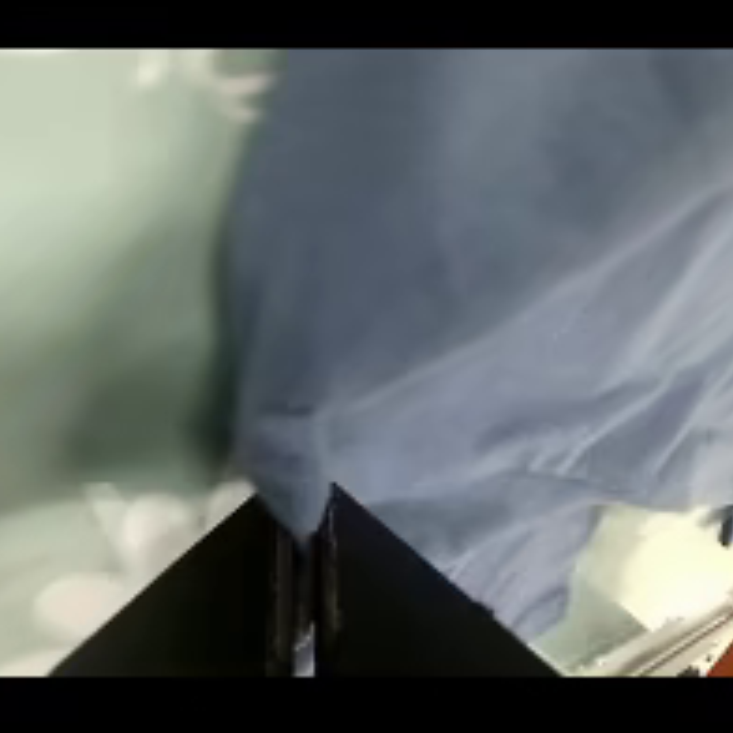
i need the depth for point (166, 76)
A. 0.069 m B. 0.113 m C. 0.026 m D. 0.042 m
B
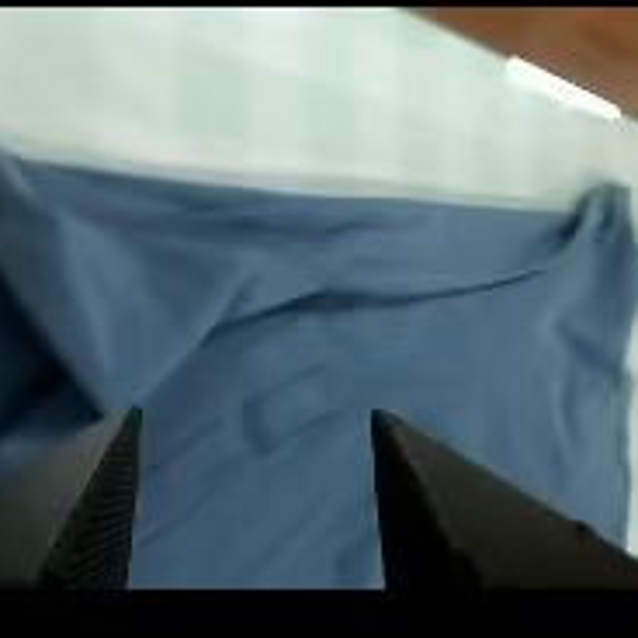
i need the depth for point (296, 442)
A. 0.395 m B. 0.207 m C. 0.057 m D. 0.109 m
A
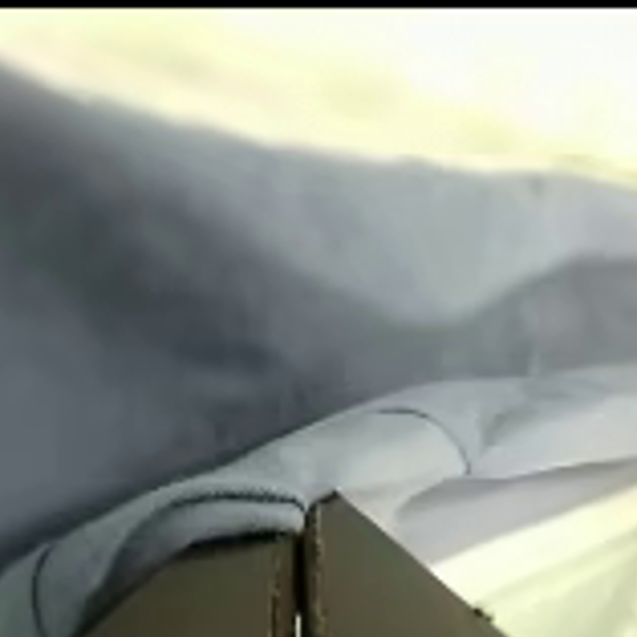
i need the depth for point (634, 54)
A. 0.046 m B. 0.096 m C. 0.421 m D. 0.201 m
C
